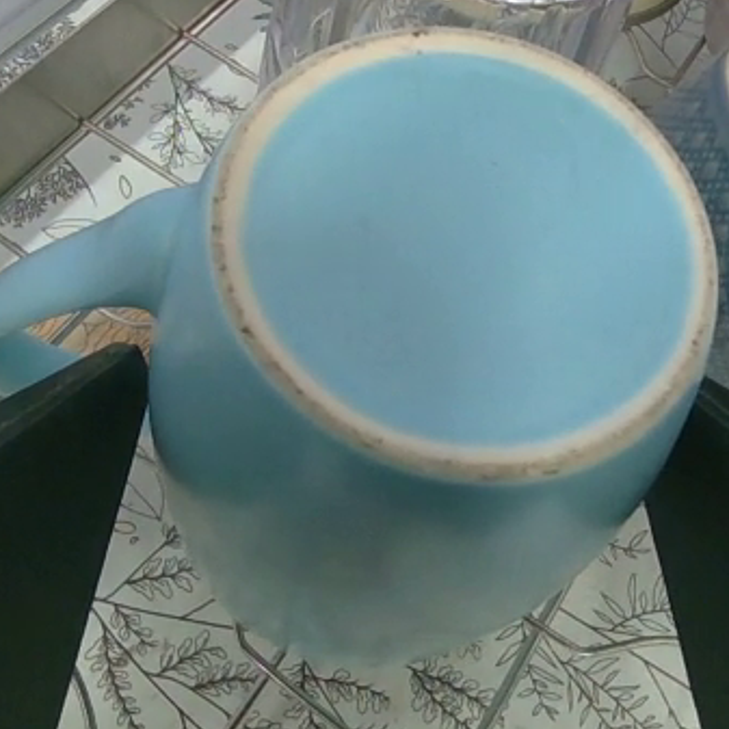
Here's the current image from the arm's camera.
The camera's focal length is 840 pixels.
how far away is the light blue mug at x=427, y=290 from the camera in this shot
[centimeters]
Approximately 9.4 cm
